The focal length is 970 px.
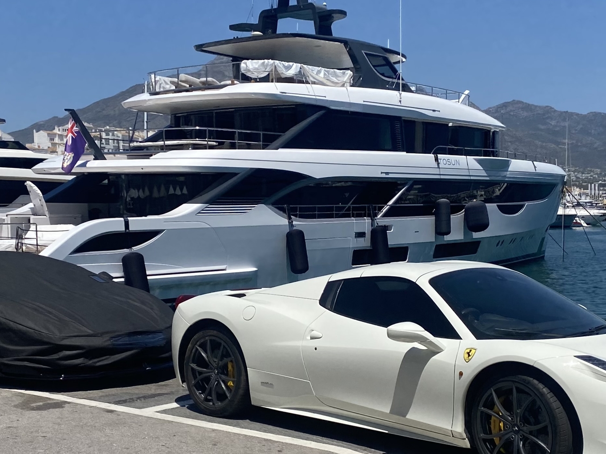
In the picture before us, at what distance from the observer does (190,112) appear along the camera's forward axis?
23.8 metres

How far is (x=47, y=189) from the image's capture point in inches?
1302

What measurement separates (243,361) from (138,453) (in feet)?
3.67

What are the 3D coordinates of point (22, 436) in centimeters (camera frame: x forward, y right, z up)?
(680, -198, -147)

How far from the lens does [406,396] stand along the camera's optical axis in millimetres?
6030

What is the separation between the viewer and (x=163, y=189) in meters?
20.3

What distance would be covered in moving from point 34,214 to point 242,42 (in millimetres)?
7757

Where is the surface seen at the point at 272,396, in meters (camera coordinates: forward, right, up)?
(6.88, -0.22, -1.20)

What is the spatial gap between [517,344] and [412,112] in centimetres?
1963

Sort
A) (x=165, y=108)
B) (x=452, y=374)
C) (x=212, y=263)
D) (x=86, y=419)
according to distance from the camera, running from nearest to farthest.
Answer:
1. (x=452, y=374)
2. (x=86, y=419)
3. (x=212, y=263)
4. (x=165, y=108)

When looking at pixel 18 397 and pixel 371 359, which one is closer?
pixel 371 359

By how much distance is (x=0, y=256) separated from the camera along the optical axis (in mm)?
9807

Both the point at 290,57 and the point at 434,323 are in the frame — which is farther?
the point at 290,57

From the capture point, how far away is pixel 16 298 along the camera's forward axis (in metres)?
8.92

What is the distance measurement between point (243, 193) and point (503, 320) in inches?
561

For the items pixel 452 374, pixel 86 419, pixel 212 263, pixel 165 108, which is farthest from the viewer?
pixel 165 108

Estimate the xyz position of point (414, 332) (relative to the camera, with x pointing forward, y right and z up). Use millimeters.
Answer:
(5870, 674, -638)

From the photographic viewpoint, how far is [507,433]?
5494 mm

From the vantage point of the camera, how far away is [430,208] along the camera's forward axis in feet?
82.4

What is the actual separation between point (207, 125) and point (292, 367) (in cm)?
1774

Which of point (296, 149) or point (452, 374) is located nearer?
point (452, 374)

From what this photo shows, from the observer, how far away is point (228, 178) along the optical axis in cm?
1977

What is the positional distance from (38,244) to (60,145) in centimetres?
5731
